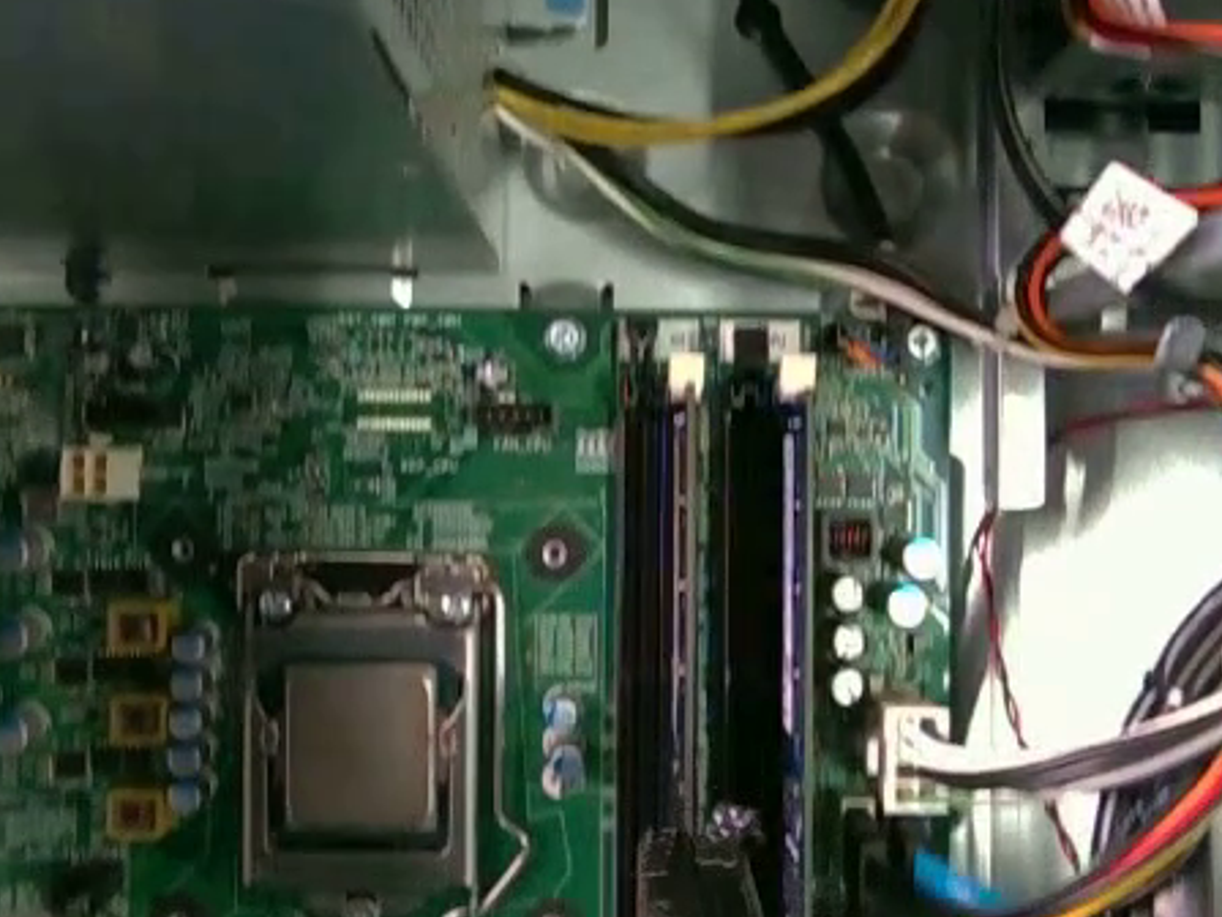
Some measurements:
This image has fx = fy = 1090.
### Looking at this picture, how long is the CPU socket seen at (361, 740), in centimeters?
6.6 centimeters

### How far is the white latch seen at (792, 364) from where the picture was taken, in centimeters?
20.0 centimeters

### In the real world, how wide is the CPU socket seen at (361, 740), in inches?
1.8 inches

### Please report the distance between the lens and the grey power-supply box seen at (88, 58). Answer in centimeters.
11.2 centimeters

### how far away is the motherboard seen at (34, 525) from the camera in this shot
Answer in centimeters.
21.4 centimeters

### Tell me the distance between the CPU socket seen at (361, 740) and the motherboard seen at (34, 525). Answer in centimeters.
7.8 centimeters

